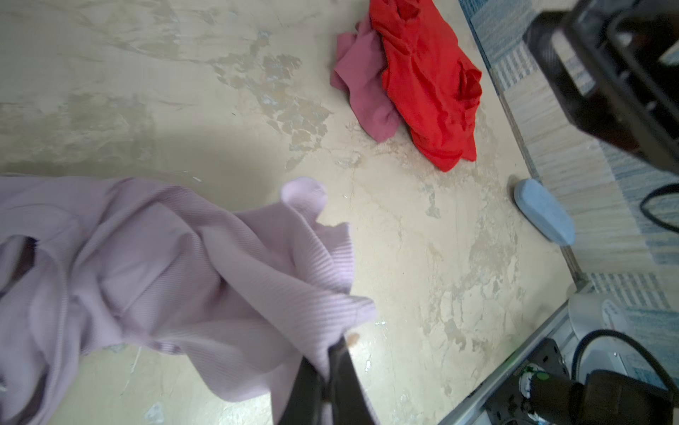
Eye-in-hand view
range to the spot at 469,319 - 37 cm
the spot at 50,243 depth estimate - 18 cm
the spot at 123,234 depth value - 21 cm
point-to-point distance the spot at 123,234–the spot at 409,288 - 34 cm
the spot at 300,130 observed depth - 34 cm
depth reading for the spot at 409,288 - 35 cm
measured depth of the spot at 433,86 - 35 cm
